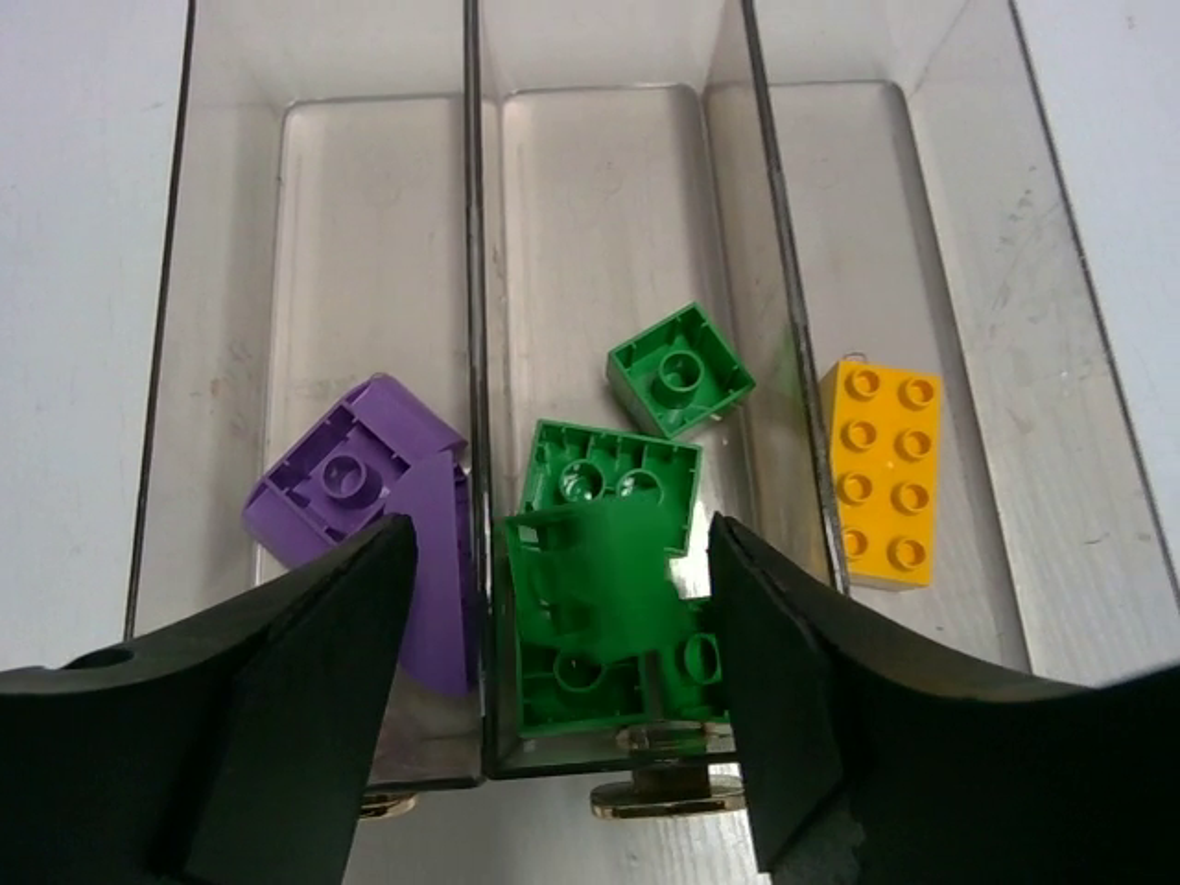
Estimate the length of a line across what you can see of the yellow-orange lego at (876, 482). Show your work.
Real size: about 6.5 cm
Opposite edges: (870, 586), (883, 367)
Size in the image = sqrt((883 - 870)^2 + (586 - 367)^2) = 219 px
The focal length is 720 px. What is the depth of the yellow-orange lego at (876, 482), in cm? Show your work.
Depth = focal length * real size / size in the image = 720 * 6.5 / 219 = 21.4 cm
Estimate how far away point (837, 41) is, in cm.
25.2
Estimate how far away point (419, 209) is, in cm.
25.4
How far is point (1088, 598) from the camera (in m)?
0.19
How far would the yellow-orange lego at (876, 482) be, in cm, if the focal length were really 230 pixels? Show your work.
Depth = focal length * real size / size in the image = 230 * 6.5 / 219 = 6.8 cm
